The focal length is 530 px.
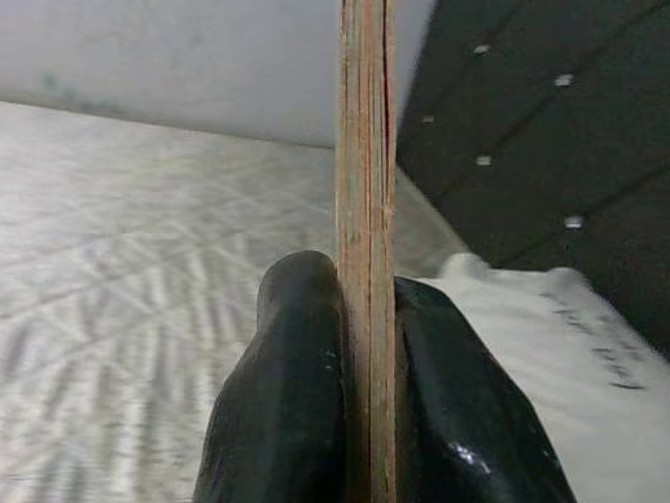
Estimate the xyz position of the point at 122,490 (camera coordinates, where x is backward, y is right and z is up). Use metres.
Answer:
(-0.465, -0.189, -0.213)

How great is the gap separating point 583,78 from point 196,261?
65.0cm

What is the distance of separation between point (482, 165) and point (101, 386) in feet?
2.544

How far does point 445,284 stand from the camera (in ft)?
2.152

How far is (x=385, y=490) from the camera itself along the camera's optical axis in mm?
69

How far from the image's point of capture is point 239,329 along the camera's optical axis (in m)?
0.694

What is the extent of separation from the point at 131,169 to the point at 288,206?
0.316 metres

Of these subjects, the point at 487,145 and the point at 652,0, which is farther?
the point at 487,145

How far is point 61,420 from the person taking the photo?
0.510m

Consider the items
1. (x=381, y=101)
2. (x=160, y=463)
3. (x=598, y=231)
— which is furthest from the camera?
(x=598, y=231)

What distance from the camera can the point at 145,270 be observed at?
0.758 m

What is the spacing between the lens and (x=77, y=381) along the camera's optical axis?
0.554m

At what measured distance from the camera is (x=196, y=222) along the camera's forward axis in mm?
909

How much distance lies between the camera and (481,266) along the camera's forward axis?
0.676 m

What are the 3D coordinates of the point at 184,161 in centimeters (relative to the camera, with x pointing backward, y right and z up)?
(-112.3, -32.1, 19.2)

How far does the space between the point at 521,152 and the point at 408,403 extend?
3.064 ft

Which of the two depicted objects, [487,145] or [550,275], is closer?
[550,275]
